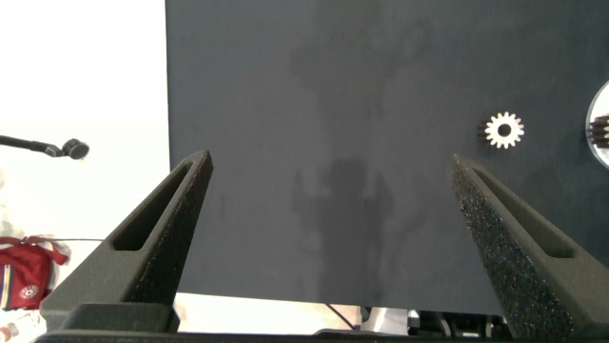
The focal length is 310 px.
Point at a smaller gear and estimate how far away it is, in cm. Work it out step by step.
Position in the image: (504, 131)
Endpoints: (491, 143), (516, 118)
Apparent span = sqrt((516 - 491)**2 + (143 - 118)**2) = 35 px
Real span ~ 4.0 cm
Depth = focal length * real span / apparent span = 310 * 4.0 / 35 = 35.4 cm
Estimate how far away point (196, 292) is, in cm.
45.9
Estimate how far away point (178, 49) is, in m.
0.434
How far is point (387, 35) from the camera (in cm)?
39.2
